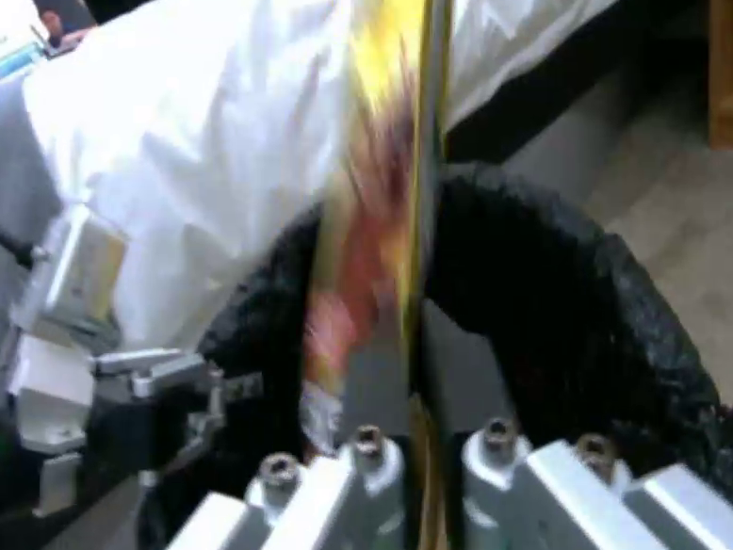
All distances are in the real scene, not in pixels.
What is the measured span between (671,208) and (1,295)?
99.5 centimetres

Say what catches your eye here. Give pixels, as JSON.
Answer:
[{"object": "wrapper", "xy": [399, 182]}, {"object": "bin", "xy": [568, 323]}]

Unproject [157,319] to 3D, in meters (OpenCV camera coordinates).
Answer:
(-0.225, 0.036, 0.505)

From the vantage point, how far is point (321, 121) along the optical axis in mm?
542

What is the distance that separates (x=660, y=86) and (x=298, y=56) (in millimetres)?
1026

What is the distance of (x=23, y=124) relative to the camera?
440 mm

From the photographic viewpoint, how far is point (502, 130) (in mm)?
746

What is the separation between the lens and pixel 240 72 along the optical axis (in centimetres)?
50.9

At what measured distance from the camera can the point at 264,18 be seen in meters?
0.519

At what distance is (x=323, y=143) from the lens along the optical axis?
0.545 m

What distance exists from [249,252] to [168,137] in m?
0.125

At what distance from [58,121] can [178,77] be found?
0.114 m

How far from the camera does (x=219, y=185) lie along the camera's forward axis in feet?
1.664

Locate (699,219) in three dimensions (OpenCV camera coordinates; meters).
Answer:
(0.584, -0.073, 0.793)

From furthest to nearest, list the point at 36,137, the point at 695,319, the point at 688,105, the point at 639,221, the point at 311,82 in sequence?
the point at 688,105 → the point at 639,221 → the point at 695,319 → the point at 311,82 → the point at 36,137

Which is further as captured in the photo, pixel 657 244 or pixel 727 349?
pixel 657 244

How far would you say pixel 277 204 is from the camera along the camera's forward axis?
1.769 ft

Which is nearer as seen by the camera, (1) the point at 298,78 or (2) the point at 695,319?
(1) the point at 298,78
